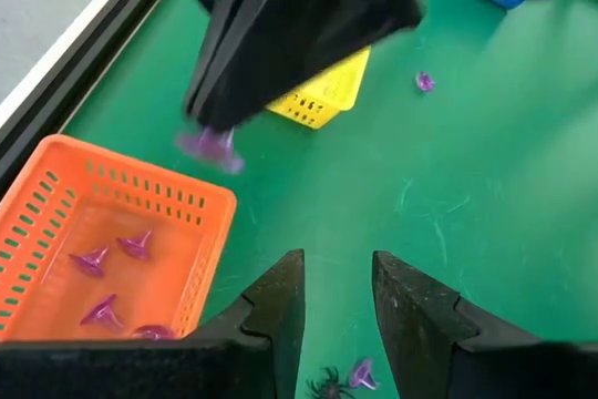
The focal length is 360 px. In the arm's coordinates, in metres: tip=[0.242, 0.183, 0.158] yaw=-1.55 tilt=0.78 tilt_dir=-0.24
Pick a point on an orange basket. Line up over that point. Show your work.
Orange basket: at (72, 255)
Where the gripper would land: (267, 315)
Offset right in the picture ≈ -0.126 m
Offset up in the picture ≈ 0.032 m
Picture right, in the arm's axes = (cos(yaw), sin(yaw)) = (cos(-1.55), sin(-1.55)) = (0.021, -1.000)
Picture up, in the arm's axes = (-sin(yaw), cos(yaw)) = (1.000, 0.021)
Move = offset right × picture right + offset up × picture up = -0.126 × (0.021, -1.000) + 0.032 × (1.000, 0.021) = (0.029, 0.127) m
Goal = tip + move = (0.242, 0.183) + (0.029, 0.127) = (0.271, 0.310) m
Length of the move = √(0.029² + 0.127²) = 0.130 m
Lined up before the move (within 0.02 m)? 0.130 ≥ 0.02, so no
